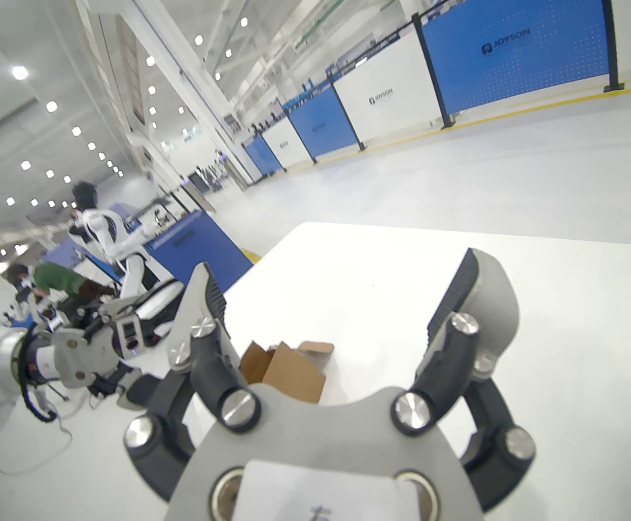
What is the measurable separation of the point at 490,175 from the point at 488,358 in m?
2.121

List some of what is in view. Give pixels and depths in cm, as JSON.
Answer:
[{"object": "carton", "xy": [291, 368], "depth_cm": 34.5}]

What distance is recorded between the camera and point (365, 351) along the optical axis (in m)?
0.390

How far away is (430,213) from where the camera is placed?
172.5 cm

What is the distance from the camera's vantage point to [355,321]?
0.448 metres

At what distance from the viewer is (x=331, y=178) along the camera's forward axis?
361.9 centimetres

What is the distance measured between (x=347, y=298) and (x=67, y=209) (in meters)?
7.111

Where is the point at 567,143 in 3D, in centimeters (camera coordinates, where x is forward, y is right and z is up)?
(154.9, 169.5, 73.7)

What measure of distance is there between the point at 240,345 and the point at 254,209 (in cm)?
411.5

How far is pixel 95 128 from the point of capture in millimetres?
5026

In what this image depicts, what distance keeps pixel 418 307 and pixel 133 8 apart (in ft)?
16.244

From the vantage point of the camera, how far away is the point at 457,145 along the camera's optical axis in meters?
2.401

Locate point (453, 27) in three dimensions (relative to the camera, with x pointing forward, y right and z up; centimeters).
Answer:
(213.2, 124.7, 212.7)

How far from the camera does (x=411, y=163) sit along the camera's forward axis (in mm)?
2617

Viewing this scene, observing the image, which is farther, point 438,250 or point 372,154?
point 372,154

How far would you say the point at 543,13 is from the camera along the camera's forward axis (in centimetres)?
164.3

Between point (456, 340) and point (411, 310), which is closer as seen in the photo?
point (456, 340)

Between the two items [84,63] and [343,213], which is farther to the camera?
[84,63]
